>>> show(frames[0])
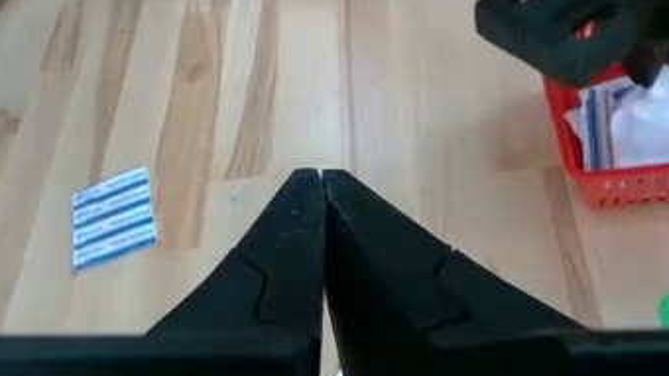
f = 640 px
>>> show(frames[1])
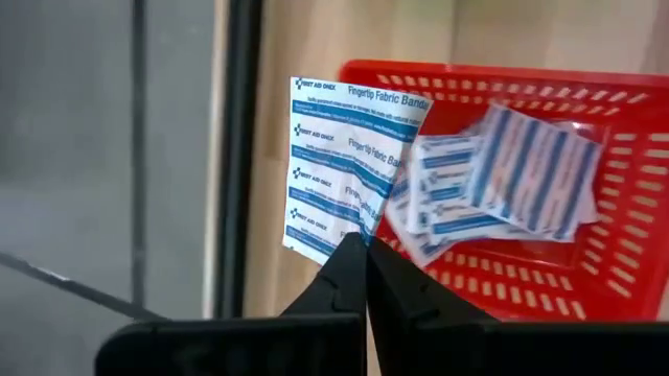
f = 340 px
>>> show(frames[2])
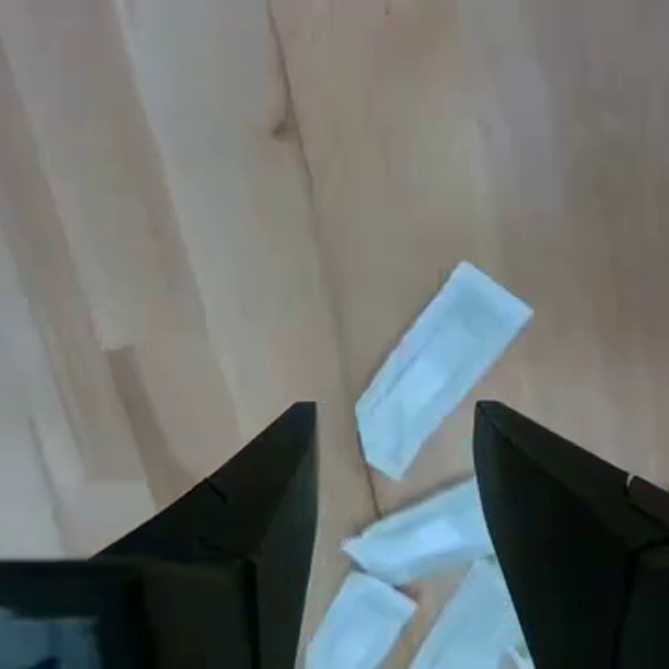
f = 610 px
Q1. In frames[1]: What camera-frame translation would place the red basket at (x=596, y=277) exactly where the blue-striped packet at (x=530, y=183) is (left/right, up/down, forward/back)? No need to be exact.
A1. Left by 3 centimetres, up by 5 centimetres and back by 0 centimetres

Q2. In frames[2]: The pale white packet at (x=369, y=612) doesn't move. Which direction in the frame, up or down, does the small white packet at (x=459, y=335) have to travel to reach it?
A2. Down

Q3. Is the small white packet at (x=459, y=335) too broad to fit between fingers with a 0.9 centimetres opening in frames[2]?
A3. Yes

